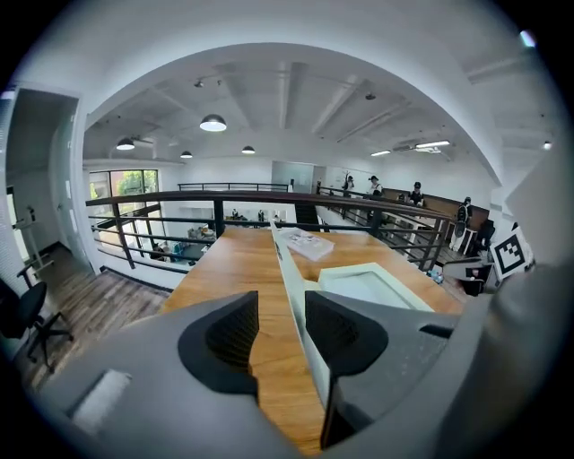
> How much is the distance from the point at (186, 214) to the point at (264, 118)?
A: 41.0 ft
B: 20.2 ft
B
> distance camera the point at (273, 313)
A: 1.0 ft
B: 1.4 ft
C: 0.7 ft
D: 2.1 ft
A
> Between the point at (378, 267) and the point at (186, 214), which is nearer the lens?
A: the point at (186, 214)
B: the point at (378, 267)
B
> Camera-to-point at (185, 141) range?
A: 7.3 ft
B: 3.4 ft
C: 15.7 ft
C
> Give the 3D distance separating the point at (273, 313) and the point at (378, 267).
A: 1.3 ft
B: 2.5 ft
A
